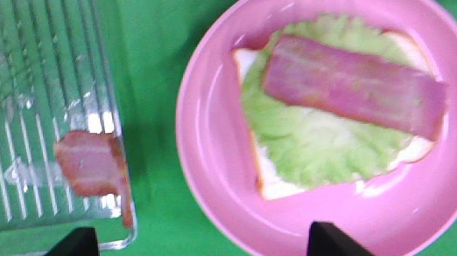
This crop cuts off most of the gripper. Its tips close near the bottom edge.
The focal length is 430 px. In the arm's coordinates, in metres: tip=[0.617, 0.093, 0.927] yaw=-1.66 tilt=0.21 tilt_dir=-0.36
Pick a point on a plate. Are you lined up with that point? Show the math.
Plate: at (397, 212)
Spot straight below the gripper: (181, 148)
Gap right in the picture: about 0.159 m
Gap up in the picture: about -0.048 m
Picture right, in the arm's axes = (cos(yaw), sin(yaw)) = (cos(-1.66), sin(-1.66)) = (-0.089, -0.996)
Picture up, in the arm's axes = (-sin(yaw), cos(yaw)) = (0.996, -0.089)
Move = gap right * picture right + gap up * picture up = 0.159 * (-0.089, -0.996) + (-0.048) * (0.996, -0.089) = (-0.062, -0.154) m
Goal = tip + move = (0.617, 0.093) + (-0.062, -0.154) = (0.555, -0.061) m
Length of the move = sqrt((-0.062)^2 + (-0.154)^2) = 0.166 m
Lined up (within 0.02 m)? 0.166 >= 0.02, so no
